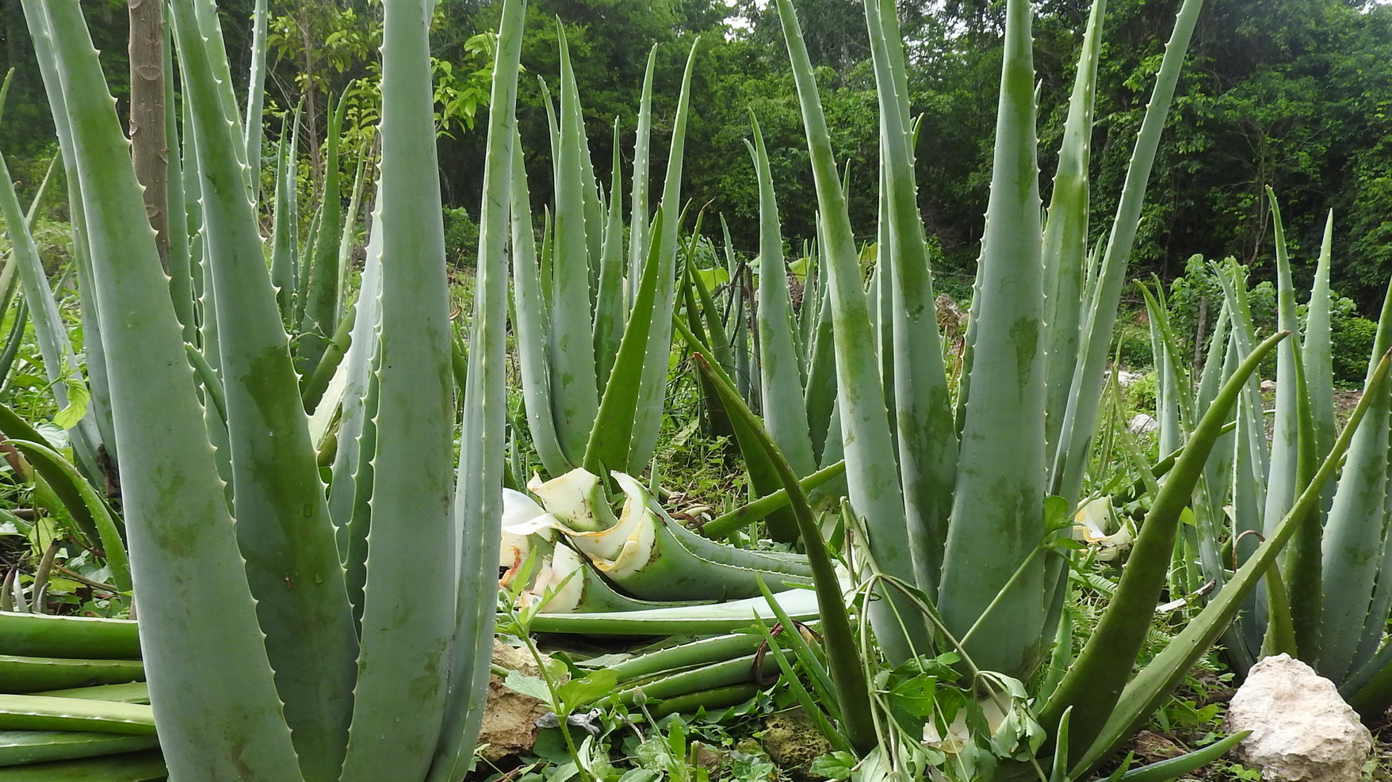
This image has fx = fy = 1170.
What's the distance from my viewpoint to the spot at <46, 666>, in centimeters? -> 90.2
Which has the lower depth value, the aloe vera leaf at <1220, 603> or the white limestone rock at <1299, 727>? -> aloe vera leaf
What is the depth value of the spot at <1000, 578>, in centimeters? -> 92.0
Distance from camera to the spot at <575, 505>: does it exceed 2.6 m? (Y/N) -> N
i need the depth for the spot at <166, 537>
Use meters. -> 0.602
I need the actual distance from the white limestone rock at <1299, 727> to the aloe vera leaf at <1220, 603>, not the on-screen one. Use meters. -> 0.355
